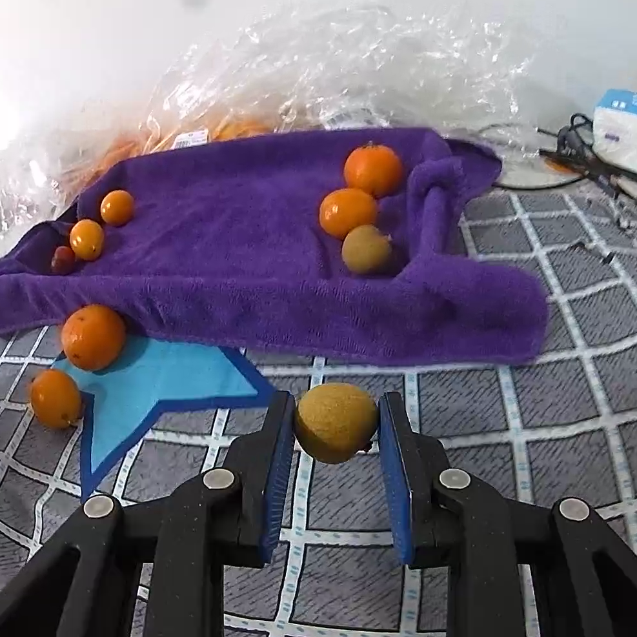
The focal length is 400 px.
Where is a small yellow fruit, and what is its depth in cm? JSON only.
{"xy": [337, 417], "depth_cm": 10.6}
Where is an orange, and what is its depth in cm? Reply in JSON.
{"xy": [93, 333], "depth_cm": 19.3}
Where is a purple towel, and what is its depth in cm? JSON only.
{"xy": [226, 257], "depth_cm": 25.5}
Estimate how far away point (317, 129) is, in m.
0.346
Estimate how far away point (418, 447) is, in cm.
9.0
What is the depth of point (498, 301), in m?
0.159
